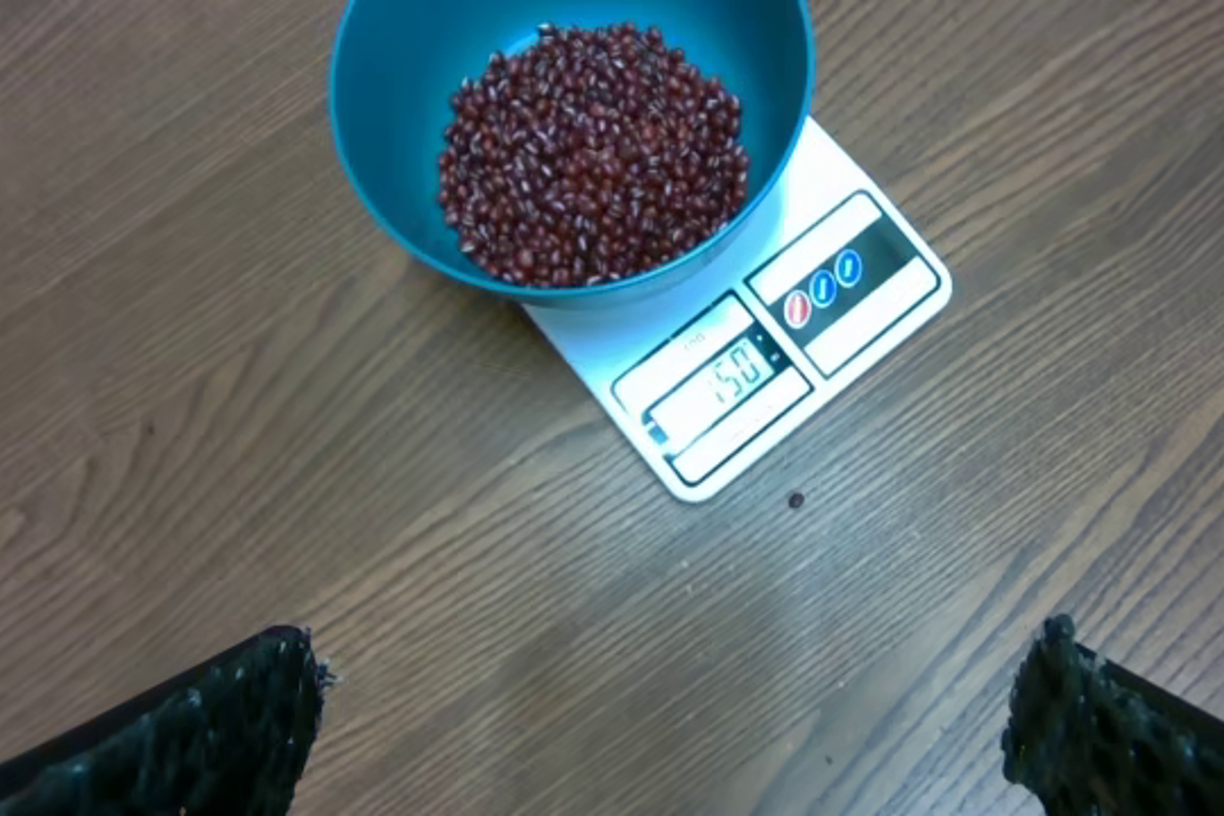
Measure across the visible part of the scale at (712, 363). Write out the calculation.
True span ~ 15.0 cm
Edge pixels: (608, 410), (881, 193)
Apparent span = sqrt((881 - 608)**2 + (410 - 193)**2) = 349 px
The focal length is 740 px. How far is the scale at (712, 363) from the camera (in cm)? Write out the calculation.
Depth = focal length * true span / apparent span = 740 * 15.0 / 349 = 31.8 cm
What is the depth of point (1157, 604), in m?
0.30
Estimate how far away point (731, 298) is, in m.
0.31
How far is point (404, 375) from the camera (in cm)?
33.6
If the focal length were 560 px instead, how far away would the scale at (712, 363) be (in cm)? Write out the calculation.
Depth = focal length * true span / apparent span = 560 * 15.0 / 349 = 24.1 cm
